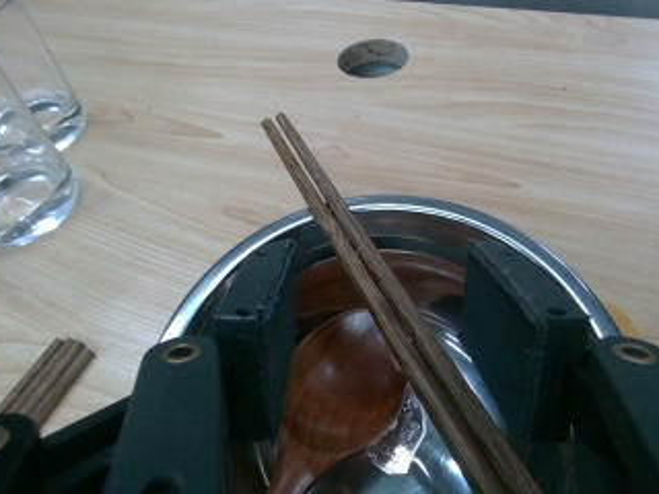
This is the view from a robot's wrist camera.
estimated depth of the point at <42, 42>:
10.7 inches
estimated depth of the point at <618, 169>:
8.6 inches
estimated depth of the point at <60, 342>:
7.8 inches
estimated depth of the point at <635, 387>:
2.3 inches
